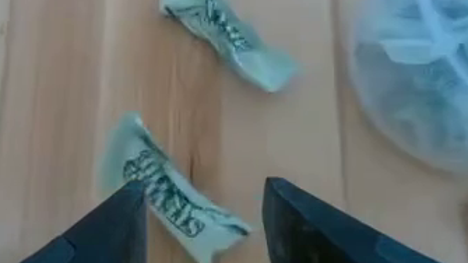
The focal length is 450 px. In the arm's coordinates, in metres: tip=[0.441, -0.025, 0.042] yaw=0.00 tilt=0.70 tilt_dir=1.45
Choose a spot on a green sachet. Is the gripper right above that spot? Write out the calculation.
Green sachet: pixel (204, 227)
Spot straight below the gripper: (191, 219)
Gap right in the image ≈ 0.004 m
Gap up in the image ≈ -0.002 m
Image right, in the arm's axes = (cos(yaw), sin(yaw)) = (cos(0.00), sin(0.00)) = (1.000, 0.000)
Image up, in the arm's axes = (-sin(yaw), cos(yaw)) = (0.000, 1.000)
Move = gap right × image right + gap up × image up = 0.004 × (1.000, 0.000) + (-0.002) × (0.000, 1.000) = (0.004, -0.002) m
Target = tip + move = (0.441, -0.025) + (0.004, -0.002) = (0.445, -0.027) m
Length of the move = √(0.004² + (-0.002)²) = 0.004 m
Lined up (within 0.02 m)? 0.004 < 0.02, so yes
